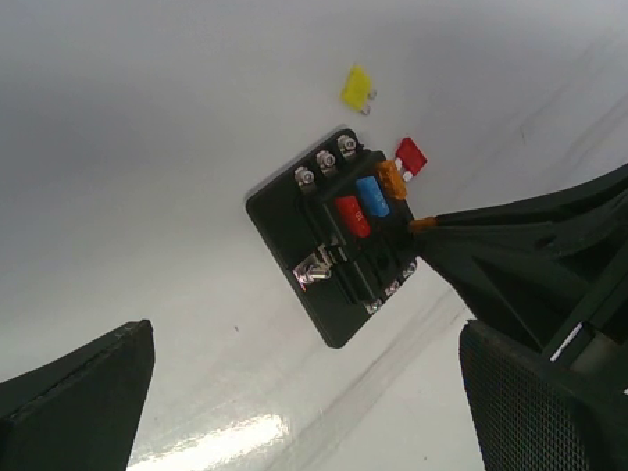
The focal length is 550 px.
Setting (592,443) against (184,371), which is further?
(184,371)

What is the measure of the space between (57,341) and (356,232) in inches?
5.10

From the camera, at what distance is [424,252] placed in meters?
0.262

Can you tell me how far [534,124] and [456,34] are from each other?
92 millimetres

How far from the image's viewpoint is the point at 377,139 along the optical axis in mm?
284

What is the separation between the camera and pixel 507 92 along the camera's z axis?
0.353m

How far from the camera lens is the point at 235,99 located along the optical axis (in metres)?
0.235

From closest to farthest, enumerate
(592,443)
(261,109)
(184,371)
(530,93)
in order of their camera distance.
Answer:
(592,443) → (184,371) → (261,109) → (530,93)

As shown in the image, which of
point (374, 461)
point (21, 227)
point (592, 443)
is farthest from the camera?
point (374, 461)

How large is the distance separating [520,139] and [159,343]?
0.880 feet

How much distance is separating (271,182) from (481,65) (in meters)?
0.172

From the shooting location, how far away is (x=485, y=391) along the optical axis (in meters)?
0.129

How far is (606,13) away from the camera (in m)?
0.432

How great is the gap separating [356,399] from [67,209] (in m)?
0.165

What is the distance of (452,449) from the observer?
31.8 centimetres

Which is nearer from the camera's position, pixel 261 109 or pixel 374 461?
pixel 261 109

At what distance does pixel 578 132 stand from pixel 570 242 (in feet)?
0.811

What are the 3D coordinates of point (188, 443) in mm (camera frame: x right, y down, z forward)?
(-52, 86, 220)

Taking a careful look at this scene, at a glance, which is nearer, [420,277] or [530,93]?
[420,277]

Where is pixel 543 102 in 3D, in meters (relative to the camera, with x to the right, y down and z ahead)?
(0.158, -0.091, 0.378)

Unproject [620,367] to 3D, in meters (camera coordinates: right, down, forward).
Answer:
(0.099, 0.043, 0.175)

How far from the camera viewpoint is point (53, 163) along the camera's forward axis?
0.628 feet

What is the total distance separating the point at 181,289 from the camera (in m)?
0.219
